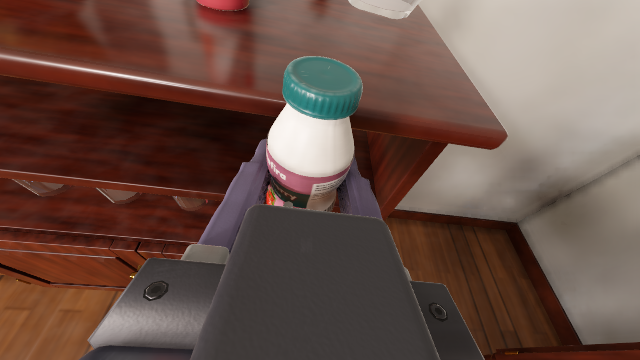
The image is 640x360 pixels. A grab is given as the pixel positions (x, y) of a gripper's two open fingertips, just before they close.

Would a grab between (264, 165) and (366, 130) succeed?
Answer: Yes

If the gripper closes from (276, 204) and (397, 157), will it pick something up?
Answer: No

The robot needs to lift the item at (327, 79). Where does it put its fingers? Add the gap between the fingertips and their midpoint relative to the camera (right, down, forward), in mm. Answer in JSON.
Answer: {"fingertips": [[248, 153], [362, 120]], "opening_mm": 65, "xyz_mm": [-4, -22, 116]}

